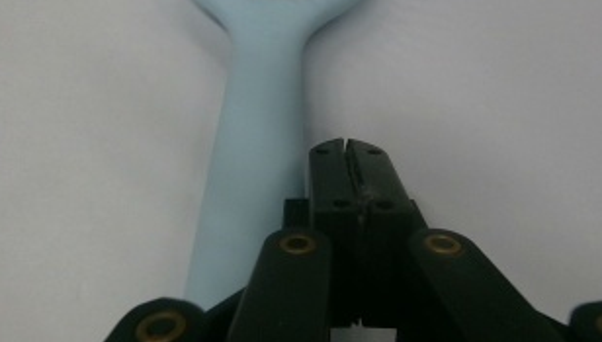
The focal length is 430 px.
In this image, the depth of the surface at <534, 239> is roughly 127 mm.
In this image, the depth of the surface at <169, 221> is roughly 118 mm.
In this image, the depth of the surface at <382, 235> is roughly 75 mm.
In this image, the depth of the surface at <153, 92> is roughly 132 mm.
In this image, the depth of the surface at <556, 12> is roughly 161 mm.
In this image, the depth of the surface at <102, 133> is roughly 126 mm.
